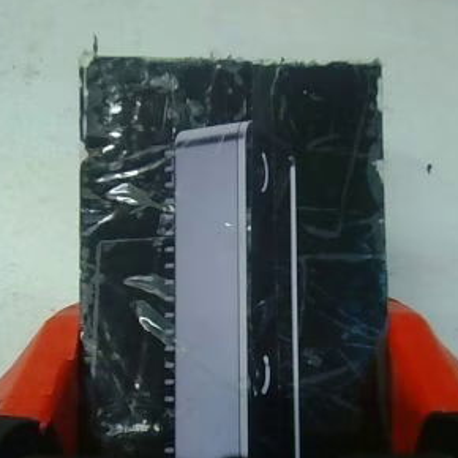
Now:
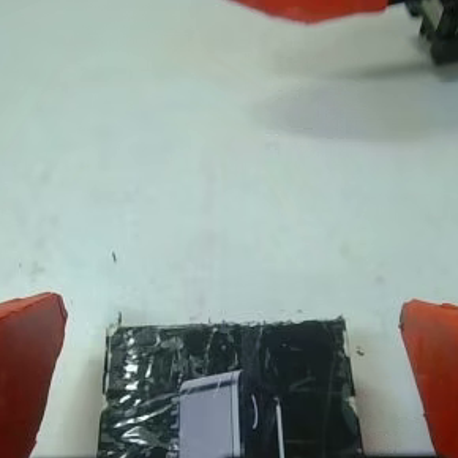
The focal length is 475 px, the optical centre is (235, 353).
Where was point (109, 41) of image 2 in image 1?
out of view
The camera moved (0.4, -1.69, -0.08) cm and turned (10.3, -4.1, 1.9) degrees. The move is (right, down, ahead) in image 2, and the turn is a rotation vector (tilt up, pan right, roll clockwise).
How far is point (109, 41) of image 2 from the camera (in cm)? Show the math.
In image 1: out of view, so can't triangulate
Depth ≈ 17.7 cm
